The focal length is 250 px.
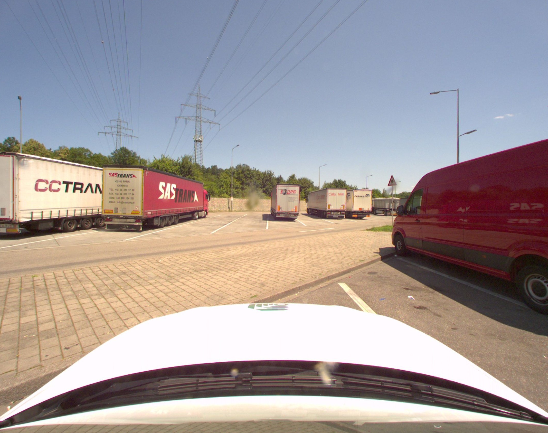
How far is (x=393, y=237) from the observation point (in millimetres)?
8790

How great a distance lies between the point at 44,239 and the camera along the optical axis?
460 inches

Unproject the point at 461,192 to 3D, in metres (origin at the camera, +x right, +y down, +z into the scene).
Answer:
(3.97, -0.52, 5.45)

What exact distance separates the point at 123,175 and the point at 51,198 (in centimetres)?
359

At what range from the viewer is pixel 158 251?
28.3 feet

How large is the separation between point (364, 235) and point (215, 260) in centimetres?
878

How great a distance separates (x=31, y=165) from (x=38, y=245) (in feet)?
13.8

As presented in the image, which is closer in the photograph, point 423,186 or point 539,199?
point 539,199

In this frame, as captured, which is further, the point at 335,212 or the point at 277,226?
the point at 335,212

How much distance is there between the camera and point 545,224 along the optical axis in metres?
3.67

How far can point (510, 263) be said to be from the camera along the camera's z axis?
4.34 meters

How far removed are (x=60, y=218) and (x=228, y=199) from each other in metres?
35.3

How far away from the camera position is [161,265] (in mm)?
6048

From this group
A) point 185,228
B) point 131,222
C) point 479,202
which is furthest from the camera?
point 185,228

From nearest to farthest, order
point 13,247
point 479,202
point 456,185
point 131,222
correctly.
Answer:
point 479,202 < point 456,185 < point 13,247 < point 131,222

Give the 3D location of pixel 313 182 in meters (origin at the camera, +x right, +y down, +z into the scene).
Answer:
(11.52, -9.93, 73.34)

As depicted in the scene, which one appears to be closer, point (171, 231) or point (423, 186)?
point (423, 186)

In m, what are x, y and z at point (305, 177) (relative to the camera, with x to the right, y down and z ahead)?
(9.35, -11.64, 74.73)

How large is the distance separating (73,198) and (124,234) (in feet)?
12.3

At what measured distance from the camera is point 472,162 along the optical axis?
5.21m

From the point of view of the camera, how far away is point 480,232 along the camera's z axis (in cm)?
484

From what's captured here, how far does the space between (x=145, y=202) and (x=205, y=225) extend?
19.9 ft

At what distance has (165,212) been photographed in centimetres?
1807
